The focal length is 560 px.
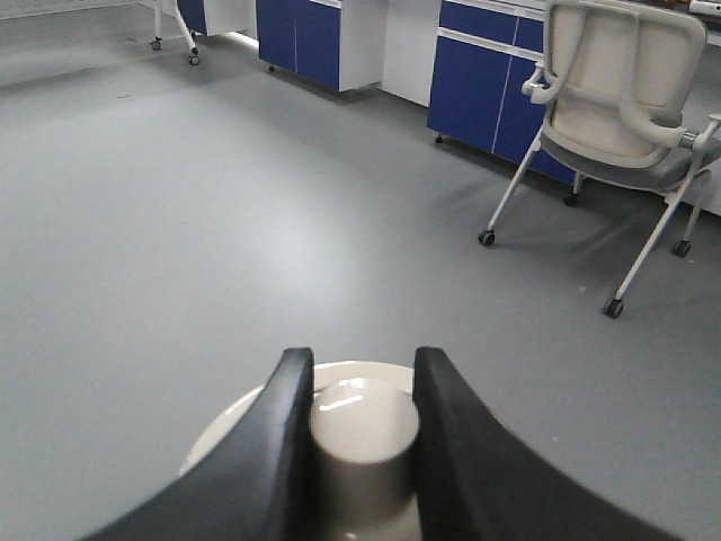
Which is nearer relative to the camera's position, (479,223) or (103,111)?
(479,223)

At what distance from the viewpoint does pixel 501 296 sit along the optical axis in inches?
72.88

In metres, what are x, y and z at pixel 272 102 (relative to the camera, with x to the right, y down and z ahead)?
(-0.509, -0.871, 3.208)

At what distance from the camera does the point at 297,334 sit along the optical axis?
1.663 m

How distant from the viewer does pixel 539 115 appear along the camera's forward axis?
217.3cm

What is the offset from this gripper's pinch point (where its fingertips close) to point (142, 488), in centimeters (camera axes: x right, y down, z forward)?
(-45.9, 46.9, 105.7)

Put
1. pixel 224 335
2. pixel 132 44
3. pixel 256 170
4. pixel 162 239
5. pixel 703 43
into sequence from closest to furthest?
1. pixel 703 43
2. pixel 224 335
3. pixel 162 239
4. pixel 256 170
5. pixel 132 44

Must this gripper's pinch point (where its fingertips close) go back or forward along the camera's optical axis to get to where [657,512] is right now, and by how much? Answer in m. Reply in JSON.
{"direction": "forward", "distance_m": 1.057}

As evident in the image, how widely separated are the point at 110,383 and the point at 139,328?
0.207 meters

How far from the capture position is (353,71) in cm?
312.9

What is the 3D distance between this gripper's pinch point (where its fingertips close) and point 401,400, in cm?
1.2

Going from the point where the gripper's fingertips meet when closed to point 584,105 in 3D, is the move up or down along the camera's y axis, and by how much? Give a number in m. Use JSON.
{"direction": "up", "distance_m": 0.452}

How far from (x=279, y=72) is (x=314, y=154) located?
1.345 m

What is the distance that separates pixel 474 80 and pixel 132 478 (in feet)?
7.316

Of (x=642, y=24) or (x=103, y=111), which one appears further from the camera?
(x=103, y=111)

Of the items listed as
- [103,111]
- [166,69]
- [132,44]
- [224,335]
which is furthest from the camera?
[132,44]

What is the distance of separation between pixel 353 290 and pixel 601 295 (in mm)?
802

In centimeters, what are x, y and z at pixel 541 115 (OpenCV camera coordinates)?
(67.8, -51.4, 208.3)

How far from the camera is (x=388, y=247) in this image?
2061 millimetres

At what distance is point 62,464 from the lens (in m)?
1.219

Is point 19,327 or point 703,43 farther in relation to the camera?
point 19,327

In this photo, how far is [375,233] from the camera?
6.706ft

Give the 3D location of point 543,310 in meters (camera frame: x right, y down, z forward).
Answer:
(0.596, 0.189, 1.804)

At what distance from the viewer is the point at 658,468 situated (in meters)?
1.265

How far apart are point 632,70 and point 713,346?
0.829m

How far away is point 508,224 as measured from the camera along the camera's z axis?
224.0 centimetres

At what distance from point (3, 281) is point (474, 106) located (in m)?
2.091
